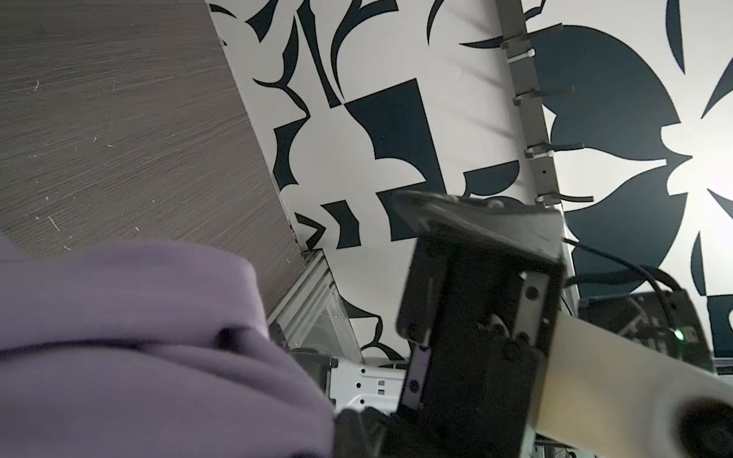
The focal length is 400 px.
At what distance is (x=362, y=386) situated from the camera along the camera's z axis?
0.516 meters

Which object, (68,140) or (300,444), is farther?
(68,140)

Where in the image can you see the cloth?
(19, 361)

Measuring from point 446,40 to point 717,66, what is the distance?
0.335m

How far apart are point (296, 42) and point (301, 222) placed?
330 mm

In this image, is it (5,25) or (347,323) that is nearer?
(5,25)

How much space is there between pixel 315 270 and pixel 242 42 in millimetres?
433

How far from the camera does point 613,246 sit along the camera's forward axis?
66.8cm

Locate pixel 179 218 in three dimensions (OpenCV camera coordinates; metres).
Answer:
(-0.257, -0.014, 0.523)

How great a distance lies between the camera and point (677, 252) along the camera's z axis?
645mm

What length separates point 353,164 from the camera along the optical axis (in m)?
0.742

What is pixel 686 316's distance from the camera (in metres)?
0.223

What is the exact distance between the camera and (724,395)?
143 millimetres

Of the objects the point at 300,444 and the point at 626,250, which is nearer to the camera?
the point at 300,444

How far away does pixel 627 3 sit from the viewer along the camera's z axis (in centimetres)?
53.4

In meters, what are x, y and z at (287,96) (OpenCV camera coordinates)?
(-0.148, -0.231, 0.721)

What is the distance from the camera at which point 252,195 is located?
672mm

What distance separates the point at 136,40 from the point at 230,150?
200 millimetres
